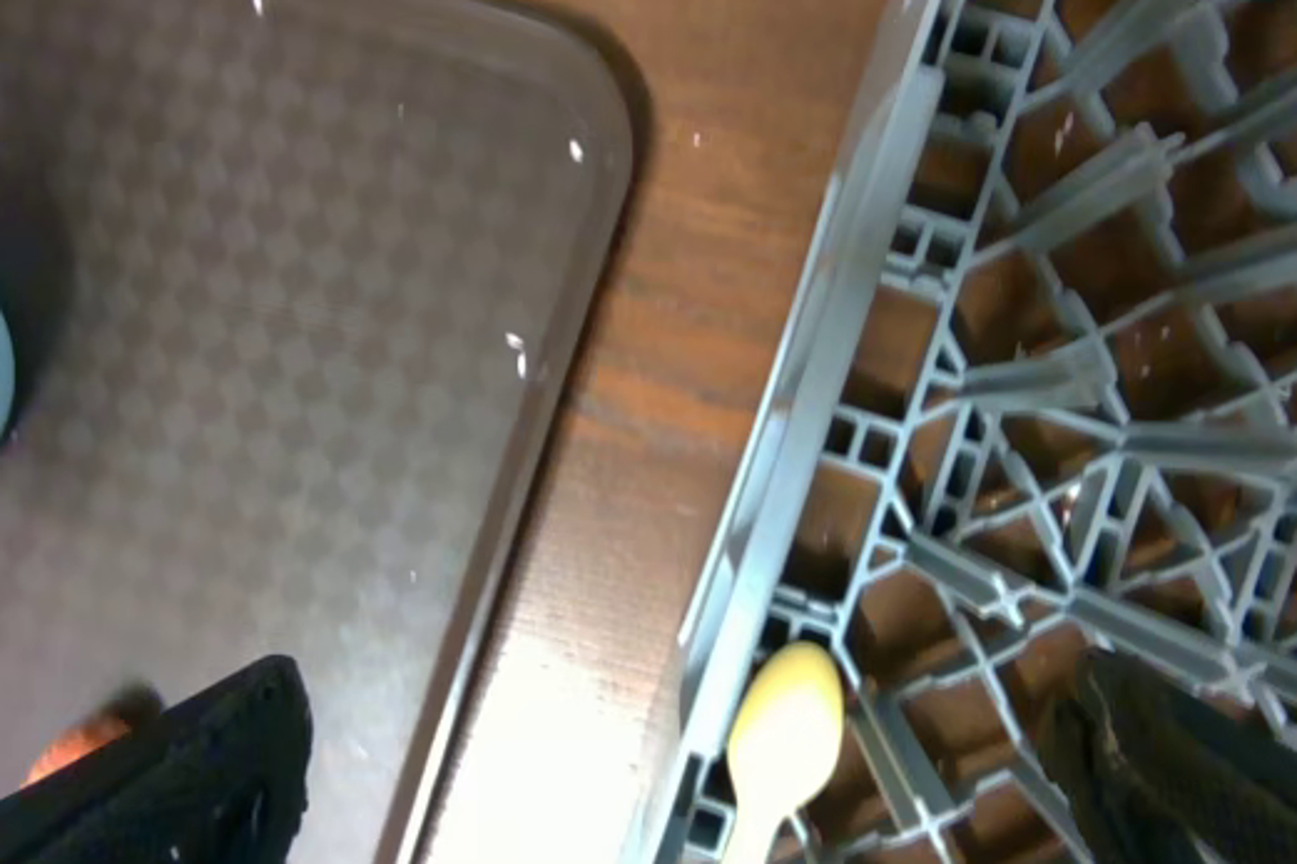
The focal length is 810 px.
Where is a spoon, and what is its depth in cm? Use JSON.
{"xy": [785, 740], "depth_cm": 24.2}
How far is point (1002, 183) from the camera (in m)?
0.253
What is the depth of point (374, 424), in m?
0.283
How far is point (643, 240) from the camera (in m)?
0.279
